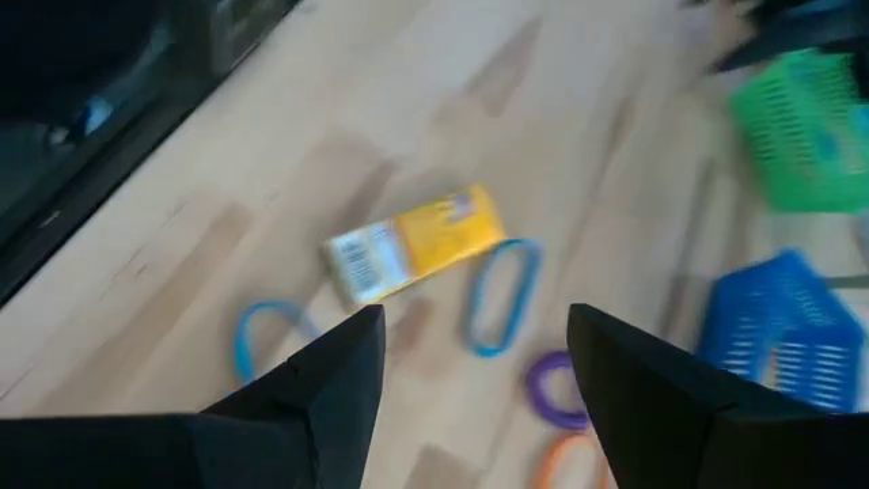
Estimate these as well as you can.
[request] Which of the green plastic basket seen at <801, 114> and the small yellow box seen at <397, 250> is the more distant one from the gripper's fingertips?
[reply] the green plastic basket
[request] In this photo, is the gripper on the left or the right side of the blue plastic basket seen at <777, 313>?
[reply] left
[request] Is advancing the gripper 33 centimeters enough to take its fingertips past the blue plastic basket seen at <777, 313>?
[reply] yes
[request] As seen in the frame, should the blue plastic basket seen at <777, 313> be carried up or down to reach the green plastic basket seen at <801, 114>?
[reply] up
